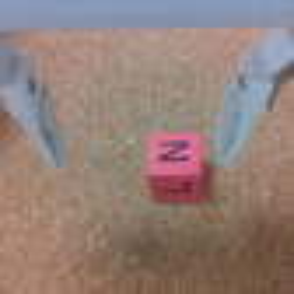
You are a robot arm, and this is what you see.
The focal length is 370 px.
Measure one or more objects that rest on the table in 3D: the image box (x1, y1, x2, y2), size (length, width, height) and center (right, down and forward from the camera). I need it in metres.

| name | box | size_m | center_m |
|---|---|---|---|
| pink letter cube | [147, 133, 203, 203] | [0.036, 0.035, 0.035] | [0.020, 0.016, 0.253] |

